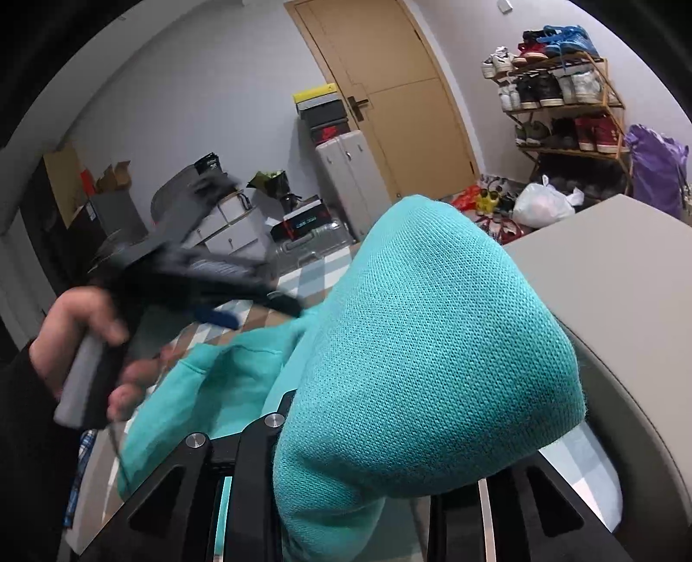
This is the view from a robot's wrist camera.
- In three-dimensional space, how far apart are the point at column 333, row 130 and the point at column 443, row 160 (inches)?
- About 34.5 in apart.
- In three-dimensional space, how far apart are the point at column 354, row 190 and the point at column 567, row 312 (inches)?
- About 52.5 in apart.
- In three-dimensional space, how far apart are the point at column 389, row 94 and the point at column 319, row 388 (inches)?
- About 77.2 in apart.
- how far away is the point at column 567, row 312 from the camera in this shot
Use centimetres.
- That's 15.5 cm.
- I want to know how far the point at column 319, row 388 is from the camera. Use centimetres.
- I'd estimate 6.2 cm.
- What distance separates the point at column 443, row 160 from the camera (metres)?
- 1.688 m or so.
